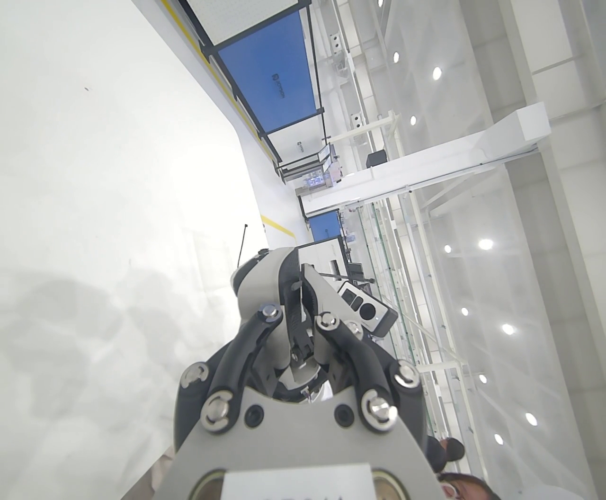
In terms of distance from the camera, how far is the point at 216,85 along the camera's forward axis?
68.65 inches

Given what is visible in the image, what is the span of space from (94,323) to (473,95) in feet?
14.285

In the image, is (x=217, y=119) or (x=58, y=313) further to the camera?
(x=217, y=119)

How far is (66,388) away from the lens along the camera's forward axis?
0.462 feet

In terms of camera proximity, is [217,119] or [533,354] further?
[533,354]

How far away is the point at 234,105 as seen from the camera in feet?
6.915

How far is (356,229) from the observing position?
16.176 ft

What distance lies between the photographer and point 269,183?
279.3 centimetres

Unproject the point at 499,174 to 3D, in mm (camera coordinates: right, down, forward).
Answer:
(2720, -1234, 2860)

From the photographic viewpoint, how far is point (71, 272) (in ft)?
0.531

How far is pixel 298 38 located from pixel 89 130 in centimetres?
235.9

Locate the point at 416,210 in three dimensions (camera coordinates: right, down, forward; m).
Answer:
(2.469, -1.158, 4.516)

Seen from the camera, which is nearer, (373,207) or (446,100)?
(446,100)

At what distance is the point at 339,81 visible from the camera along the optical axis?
4.217 metres

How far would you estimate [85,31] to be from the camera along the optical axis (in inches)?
8.32

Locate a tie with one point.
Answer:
(244, 241)

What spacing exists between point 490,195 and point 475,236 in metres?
0.677

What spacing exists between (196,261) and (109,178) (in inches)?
5.22
